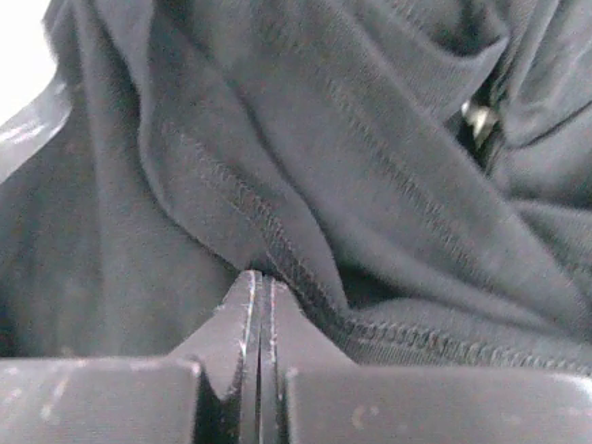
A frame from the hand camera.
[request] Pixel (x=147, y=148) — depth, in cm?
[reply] roughly 14.5 cm
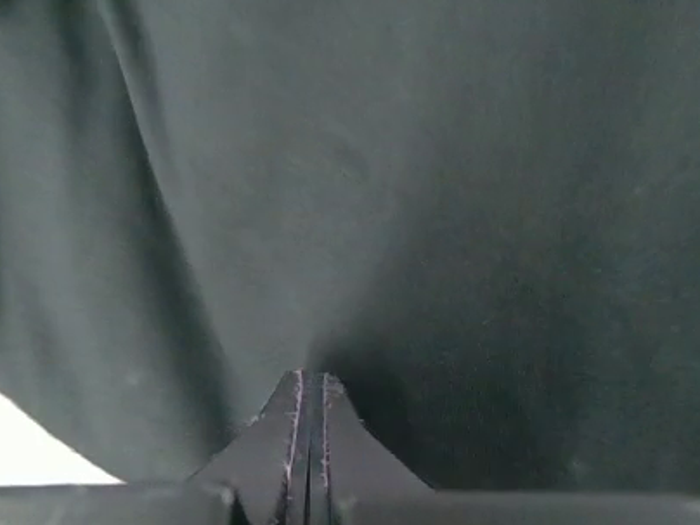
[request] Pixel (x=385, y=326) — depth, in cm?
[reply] roughly 17.7 cm
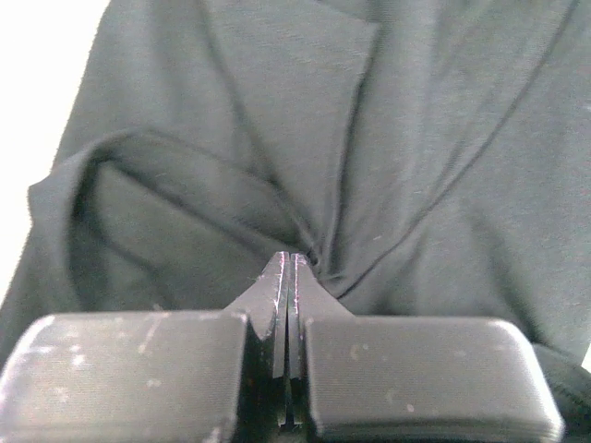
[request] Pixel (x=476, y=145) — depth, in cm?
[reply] roughly 15.6 cm
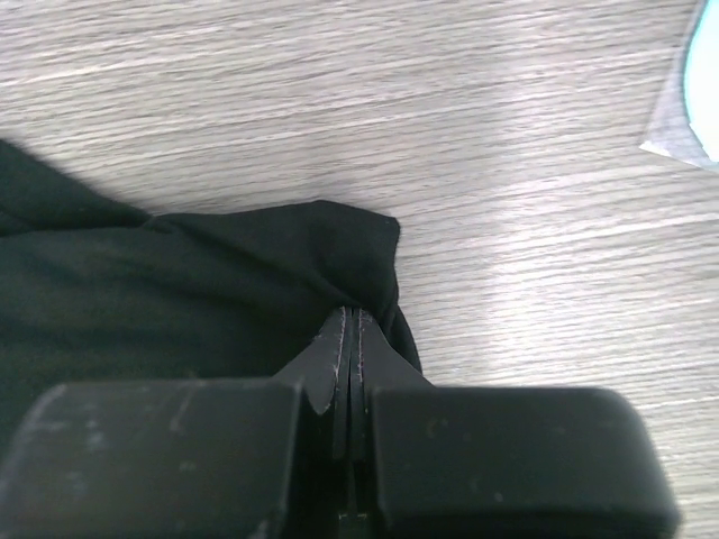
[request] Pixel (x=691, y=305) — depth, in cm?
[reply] roughly 15.0 cm
